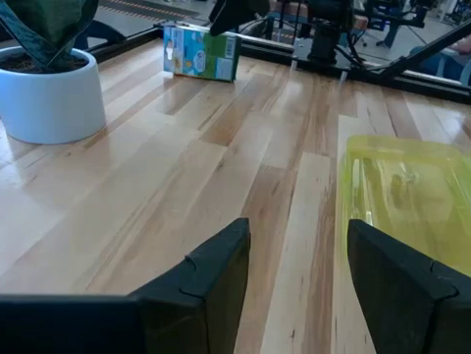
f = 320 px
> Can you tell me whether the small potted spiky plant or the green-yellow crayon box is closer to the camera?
the small potted spiky plant
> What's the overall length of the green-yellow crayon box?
approximately 0.119 m
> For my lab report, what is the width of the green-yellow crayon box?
approximately 0.074 m
